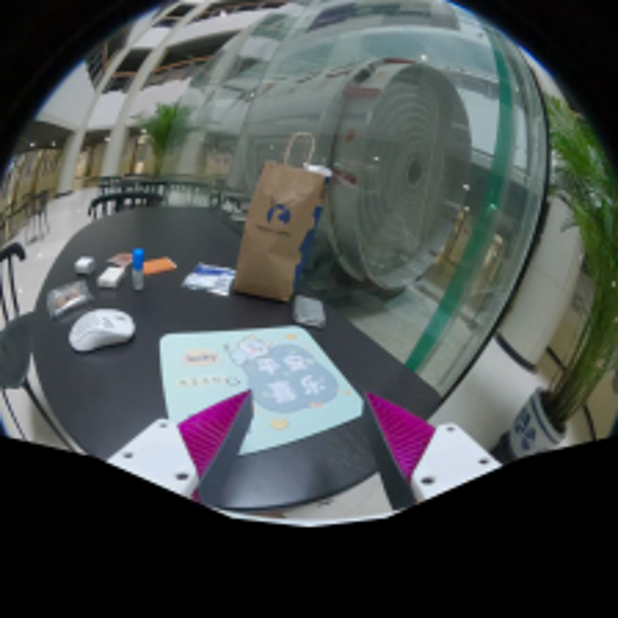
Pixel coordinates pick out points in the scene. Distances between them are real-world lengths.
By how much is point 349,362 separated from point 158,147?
181.27 inches

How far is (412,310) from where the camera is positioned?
48.9cm

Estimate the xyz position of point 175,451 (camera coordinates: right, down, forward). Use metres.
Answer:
(-0.056, 0.060, 0.075)

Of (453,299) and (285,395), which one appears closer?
(285,395)

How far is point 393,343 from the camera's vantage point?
0.537 m

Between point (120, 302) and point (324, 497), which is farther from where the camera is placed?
point (120, 302)

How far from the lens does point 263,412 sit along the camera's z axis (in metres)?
0.274

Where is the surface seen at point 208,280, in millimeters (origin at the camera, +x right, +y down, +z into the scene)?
(-232, -63, 519)

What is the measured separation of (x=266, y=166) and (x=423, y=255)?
362mm

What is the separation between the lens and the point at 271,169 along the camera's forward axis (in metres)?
0.408

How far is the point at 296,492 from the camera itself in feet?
0.632

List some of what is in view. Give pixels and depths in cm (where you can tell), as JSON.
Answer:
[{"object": "glass wall", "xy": [442, 194]}, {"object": "brown paper bag", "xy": [280, 230], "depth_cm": 45.3}, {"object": "white mouse", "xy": [103, 329]}, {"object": "pale green mouse mat", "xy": [257, 379], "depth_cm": 32.1}, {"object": "dark round table", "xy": [111, 409]}]

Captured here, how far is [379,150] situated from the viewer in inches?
18.32

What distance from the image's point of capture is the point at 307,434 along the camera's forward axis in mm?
263

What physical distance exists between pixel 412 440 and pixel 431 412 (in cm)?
32.6

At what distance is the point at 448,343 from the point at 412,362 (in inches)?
3.99

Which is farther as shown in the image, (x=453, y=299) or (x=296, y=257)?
(x=296, y=257)

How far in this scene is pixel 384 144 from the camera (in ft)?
1.473
